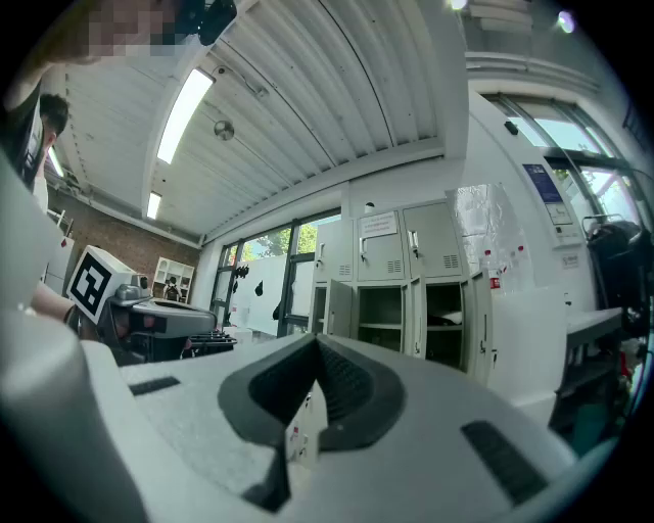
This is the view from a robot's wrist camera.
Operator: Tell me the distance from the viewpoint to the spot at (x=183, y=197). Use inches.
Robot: 90.8 in
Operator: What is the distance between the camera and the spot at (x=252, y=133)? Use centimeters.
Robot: 133.0 cm
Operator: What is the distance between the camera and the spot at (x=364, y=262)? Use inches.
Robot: 35.1 in
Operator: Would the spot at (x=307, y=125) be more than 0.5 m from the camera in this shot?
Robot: Yes
